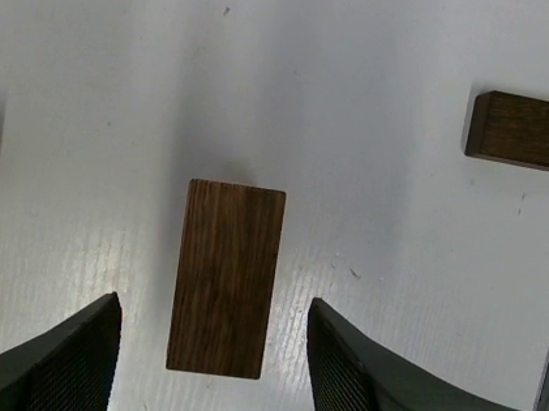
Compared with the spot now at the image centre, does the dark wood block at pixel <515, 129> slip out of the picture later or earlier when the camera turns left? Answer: Earlier
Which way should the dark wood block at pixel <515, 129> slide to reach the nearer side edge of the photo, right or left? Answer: Right
